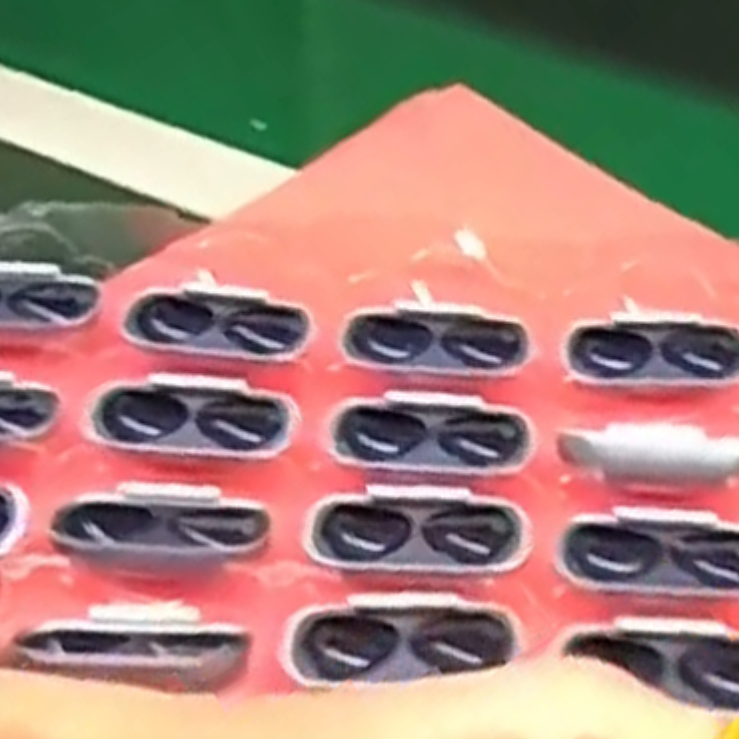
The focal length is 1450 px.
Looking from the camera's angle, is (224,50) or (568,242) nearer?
(568,242)

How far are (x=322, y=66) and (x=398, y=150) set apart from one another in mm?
278

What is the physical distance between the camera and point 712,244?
48.6 cm

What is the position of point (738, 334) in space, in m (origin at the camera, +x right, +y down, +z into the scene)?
(0.117, -0.011, 0.454)

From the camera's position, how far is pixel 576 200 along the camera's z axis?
50.1cm

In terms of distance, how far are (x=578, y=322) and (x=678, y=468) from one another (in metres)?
0.063

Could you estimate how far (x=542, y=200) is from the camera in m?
0.502

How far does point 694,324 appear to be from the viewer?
45.8 centimetres

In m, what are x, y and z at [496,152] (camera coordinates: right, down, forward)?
(0.046, -0.078, 0.521)

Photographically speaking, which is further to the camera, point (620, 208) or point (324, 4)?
point (324, 4)

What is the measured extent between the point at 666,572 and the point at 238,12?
0.499 meters

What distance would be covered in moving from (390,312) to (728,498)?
0.402 ft

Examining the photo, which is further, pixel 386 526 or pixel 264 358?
pixel 264 358

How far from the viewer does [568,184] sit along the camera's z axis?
50.9 cm

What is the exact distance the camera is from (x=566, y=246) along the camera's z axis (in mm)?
484

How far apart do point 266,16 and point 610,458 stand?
0.460 m

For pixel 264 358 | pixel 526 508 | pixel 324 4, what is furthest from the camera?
pixel 324 4

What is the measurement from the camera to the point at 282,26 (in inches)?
31.66

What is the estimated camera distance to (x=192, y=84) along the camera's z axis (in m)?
0.811

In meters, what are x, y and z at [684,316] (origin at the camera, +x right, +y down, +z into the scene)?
(0.101, -0.017, 0.458)

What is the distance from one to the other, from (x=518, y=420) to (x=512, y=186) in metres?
0.105

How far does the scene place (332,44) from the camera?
797mm

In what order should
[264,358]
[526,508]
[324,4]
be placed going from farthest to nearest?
[324,4]
[264,358]
[526,508]
